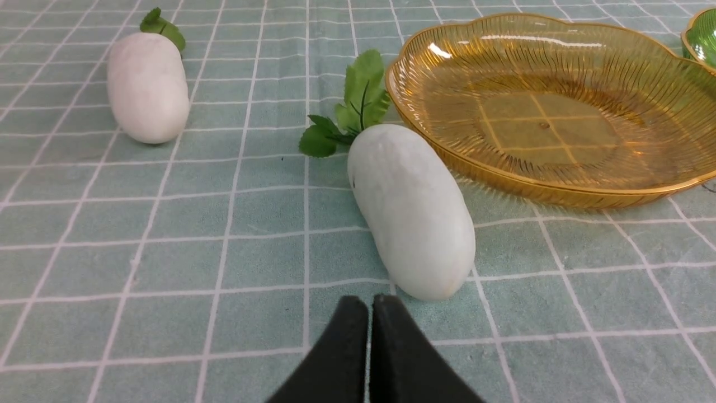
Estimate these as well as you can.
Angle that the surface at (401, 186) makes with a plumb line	63°
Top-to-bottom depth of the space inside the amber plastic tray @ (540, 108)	1.3 inches
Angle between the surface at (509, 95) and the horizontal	2°
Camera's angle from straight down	49°
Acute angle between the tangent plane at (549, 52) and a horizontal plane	44°
